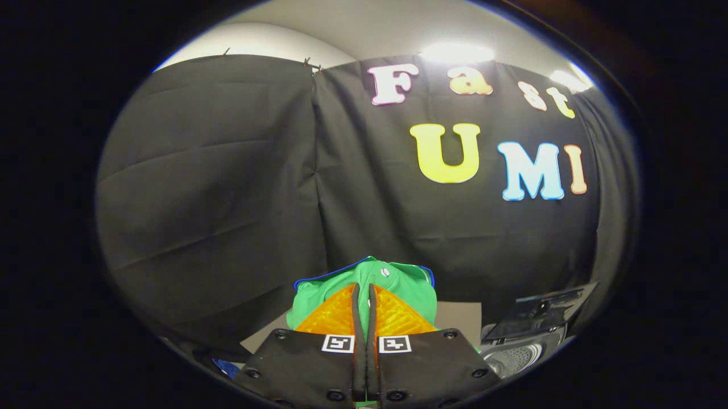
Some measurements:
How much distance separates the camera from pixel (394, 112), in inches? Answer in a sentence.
Pixel (394, 112) is at a depth of 29.4 inches.
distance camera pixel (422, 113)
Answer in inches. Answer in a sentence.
From where the picture was taken, pixel (422, 113) is about 28.6 inches away.
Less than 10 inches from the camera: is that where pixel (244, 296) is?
Nope
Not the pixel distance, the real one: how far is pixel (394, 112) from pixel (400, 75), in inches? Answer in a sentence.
Going straight from pixel (394, 112) to pixel (400, 75) covers 10.6 inches.
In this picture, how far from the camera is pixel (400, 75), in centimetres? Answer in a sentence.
Measured from the camera, pixel (400, 75) is 68.0 centimetres away.
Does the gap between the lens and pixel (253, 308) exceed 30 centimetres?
Yep
